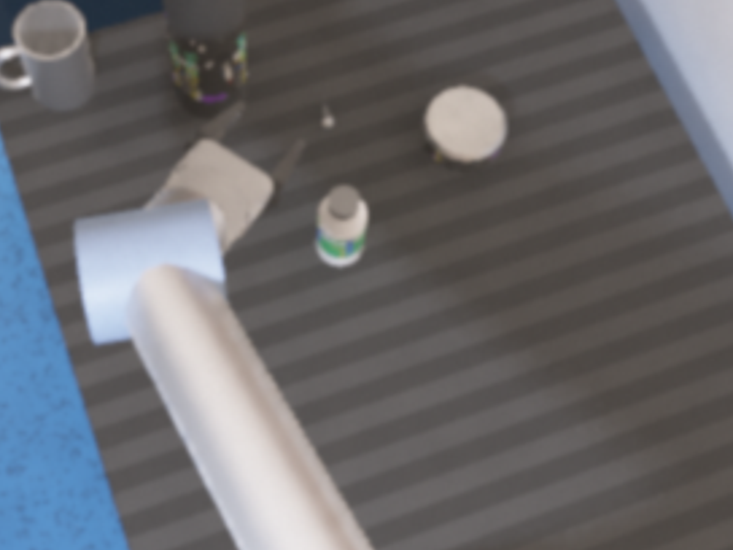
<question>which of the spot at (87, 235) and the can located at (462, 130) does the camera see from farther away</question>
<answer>The can located at (462, 130)</answer>
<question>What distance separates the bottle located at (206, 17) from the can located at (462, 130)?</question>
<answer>0.30 metres</answer>
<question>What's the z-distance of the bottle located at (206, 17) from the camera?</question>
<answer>1.26 metres</answer>
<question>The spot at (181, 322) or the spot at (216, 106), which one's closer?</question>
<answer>The spot at (181, 322)</answer>
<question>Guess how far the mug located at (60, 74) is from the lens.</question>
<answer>1.36 metres</answer>
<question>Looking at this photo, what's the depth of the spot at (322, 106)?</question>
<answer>1.44 metres</answer>
